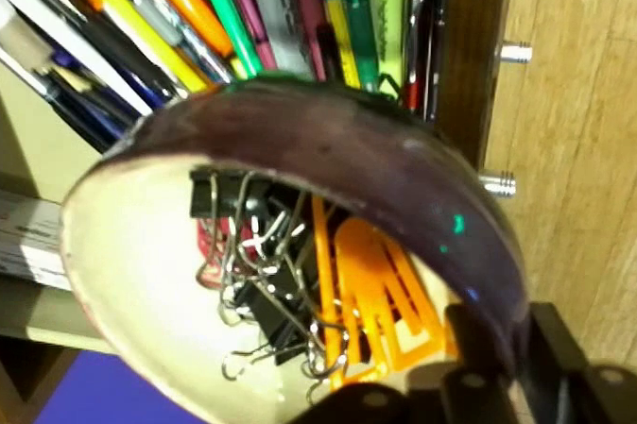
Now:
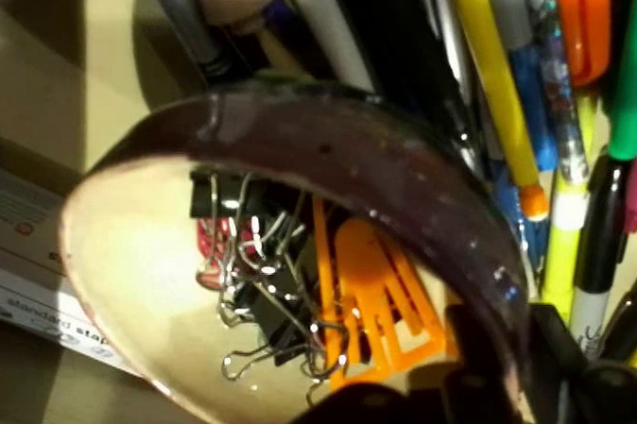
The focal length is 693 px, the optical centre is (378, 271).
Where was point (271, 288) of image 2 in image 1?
moved
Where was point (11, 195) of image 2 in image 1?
out of view
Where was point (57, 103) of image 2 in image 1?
[2, 139]
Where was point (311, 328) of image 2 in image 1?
moved
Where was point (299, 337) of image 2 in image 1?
moved
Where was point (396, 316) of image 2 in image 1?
moved
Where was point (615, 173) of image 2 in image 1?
hidden
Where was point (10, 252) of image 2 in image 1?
out of view
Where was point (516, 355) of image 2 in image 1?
on the gripper
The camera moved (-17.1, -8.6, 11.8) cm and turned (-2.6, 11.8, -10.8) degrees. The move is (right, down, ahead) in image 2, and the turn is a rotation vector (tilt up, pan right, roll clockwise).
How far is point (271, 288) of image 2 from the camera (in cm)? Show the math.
In image 1: it moved, so can't triangulate
Estimated depth ≈ 17.7 cm
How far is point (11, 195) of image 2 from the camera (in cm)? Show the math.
In image 1: out of view, so can't triangulate
Estimated depth ≈ 24.9 cm
